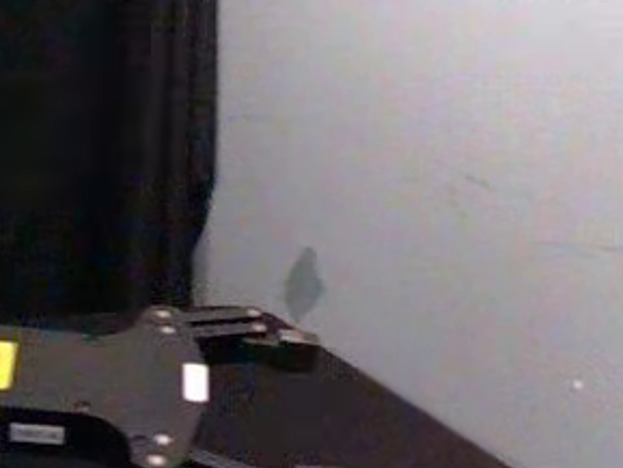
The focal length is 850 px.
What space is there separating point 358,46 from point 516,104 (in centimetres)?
19.2

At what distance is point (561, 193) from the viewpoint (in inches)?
21.02

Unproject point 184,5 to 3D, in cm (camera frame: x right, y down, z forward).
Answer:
(-13.1, -23.6, 91.6)

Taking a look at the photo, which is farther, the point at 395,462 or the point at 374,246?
the point at 374,246

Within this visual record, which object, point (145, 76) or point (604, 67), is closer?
point (604, 67)

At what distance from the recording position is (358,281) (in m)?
0.728

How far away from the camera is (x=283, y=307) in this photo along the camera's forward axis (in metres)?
0.840

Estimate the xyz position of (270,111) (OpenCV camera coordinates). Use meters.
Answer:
(-0.039, -0.118, 0.847)

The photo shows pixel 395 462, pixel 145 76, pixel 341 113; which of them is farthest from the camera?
pixel 145 76

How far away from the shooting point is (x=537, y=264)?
0.553 meters

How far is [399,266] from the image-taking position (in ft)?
2.228

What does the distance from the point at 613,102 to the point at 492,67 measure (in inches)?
4.18

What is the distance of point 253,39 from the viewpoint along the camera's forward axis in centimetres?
87.1

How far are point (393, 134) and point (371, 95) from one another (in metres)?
0.045

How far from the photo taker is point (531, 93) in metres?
0.555

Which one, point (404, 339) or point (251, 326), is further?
point (404, 339)

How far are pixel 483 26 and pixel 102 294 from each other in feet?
1.905

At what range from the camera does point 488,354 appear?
59.2 centimetres

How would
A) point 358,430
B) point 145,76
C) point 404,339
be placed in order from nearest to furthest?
point 358,430, point 404,339, point 145,76

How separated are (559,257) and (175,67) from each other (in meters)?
0.523

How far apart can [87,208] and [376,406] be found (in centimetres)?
46.6

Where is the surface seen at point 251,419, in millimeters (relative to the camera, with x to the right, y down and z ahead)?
(-44, 135, 612)

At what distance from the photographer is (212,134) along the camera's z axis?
944 mm
